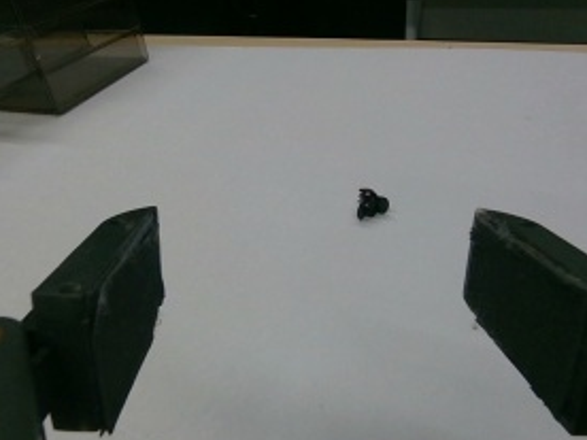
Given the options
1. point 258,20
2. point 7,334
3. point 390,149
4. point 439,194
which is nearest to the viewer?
point 7,334

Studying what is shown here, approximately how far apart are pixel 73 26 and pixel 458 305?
0.364 meters

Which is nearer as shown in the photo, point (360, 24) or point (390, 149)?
point (390, 149)

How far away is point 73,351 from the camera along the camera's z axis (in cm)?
6.4

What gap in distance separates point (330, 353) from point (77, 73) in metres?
0.336

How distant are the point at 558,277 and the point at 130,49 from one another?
0.448m

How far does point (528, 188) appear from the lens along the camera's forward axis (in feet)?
0.783

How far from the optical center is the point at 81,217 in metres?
0.253

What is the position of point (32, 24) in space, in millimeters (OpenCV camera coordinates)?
(-197, -148, 335)

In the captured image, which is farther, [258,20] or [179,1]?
[258,20]

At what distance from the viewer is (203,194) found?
0.857ft

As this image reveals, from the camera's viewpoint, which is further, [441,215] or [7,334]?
[441,215]

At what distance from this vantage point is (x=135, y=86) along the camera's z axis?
0.409 metres

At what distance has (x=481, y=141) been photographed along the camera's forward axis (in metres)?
0.278

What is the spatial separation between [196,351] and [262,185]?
0.367 ft

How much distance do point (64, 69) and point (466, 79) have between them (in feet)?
1.046

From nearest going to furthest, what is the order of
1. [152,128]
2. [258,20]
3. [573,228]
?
1. [573,228]
2. [152,128]
3. [258,20]

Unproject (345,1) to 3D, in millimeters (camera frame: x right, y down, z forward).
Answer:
(201, -850, 1777)

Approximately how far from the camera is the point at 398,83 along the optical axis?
1.162 ft

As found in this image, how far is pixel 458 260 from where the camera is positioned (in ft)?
0.666

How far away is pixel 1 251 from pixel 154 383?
0.429ft

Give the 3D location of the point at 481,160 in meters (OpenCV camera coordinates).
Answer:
(0.105, -0.033, 0.262)

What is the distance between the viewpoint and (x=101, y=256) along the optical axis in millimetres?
74
